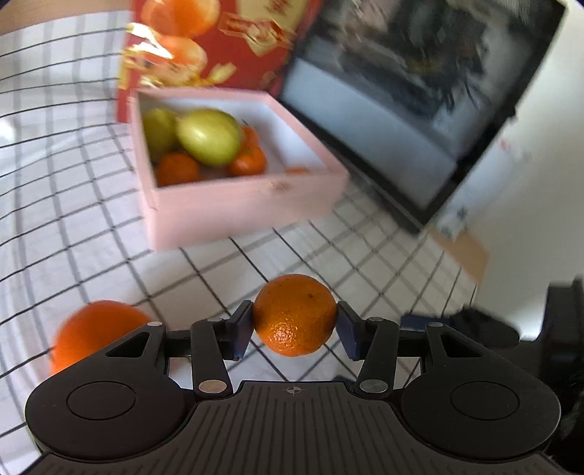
- Would the mandarin make it through a 5 centimetres-wide passage? Yes or no?
= yes
- Q: distance between the mandarin at column 295, row 315 and the larger orange at column 95, row 329, in centimeters?
= 9.8
- How far does the mandarin lie from the point of view of this shot, in centimeters?
= 11.5
